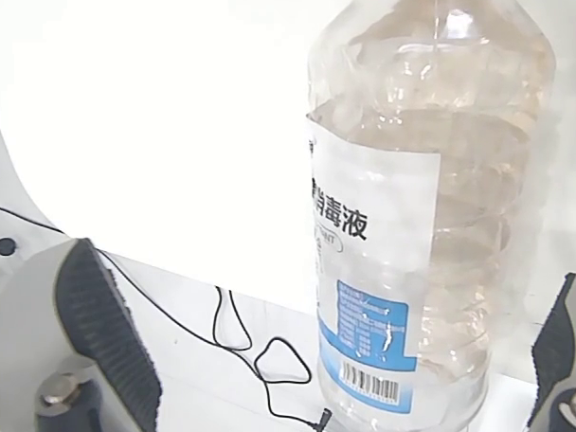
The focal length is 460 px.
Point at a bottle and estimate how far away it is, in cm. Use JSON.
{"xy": [427, 82], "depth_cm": 9.6}
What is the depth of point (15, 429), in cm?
8.0
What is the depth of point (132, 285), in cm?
131.9
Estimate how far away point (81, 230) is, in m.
0.29
